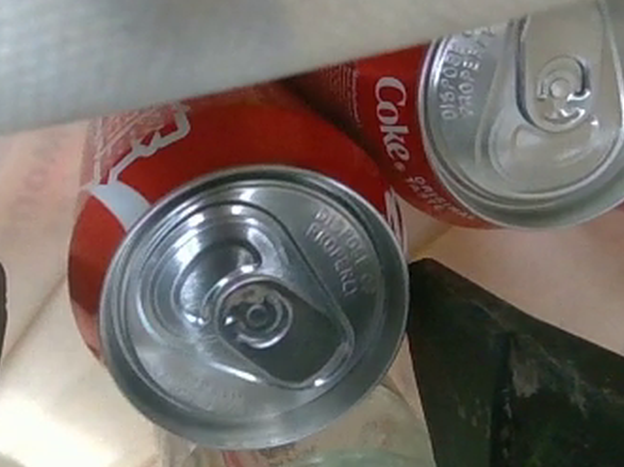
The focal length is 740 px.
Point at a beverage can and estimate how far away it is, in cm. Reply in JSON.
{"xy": [238, 270], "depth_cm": 12.3}
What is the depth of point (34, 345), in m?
0.251
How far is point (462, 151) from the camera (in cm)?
13.0
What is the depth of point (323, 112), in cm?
14.3
